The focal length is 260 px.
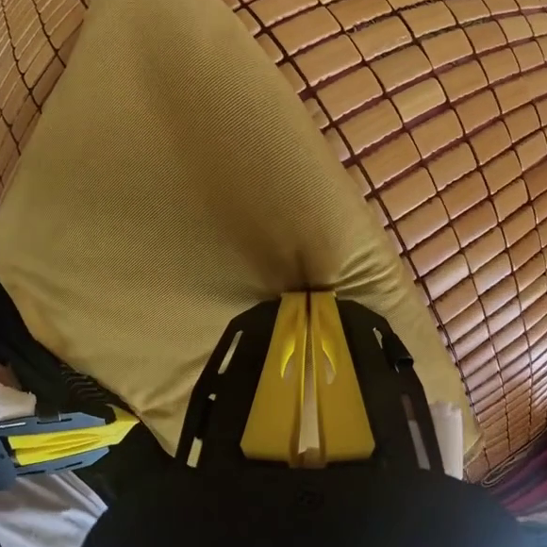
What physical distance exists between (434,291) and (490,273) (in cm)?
6.2

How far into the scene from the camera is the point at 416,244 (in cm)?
18.4

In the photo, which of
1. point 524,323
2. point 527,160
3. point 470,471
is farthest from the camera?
point 470,471

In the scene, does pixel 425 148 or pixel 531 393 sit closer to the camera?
pixel 425 148

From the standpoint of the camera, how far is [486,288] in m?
0.191

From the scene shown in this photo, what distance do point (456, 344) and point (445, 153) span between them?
17.7 cm

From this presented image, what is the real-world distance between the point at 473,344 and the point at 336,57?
0.920ft

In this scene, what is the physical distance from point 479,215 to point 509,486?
1.699 feet

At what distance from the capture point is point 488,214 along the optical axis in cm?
17.0

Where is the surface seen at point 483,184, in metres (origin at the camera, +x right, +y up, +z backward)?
(0.165, 0.075, -0.162)

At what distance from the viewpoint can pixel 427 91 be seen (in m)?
0.142

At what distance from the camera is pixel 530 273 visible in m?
0.181

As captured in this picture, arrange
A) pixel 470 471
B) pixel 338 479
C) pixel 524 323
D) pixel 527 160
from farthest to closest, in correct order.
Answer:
pixel 470 471
pixel 524 323
pixel 527 160
pixel 338 479

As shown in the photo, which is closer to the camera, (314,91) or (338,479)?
(338,479)

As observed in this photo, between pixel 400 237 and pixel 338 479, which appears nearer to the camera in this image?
pixel 338 479

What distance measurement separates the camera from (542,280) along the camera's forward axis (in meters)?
0.181

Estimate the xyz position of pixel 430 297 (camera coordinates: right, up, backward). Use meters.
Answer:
(0.132, -0.019, -0.197)

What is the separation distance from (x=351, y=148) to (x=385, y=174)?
0.030 meters

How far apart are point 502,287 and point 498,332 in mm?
54

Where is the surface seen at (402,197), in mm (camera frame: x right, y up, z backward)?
(92, 56, -172)

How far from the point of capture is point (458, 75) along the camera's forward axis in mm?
133

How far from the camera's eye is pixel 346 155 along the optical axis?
6.48 inches

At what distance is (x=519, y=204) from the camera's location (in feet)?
0.534
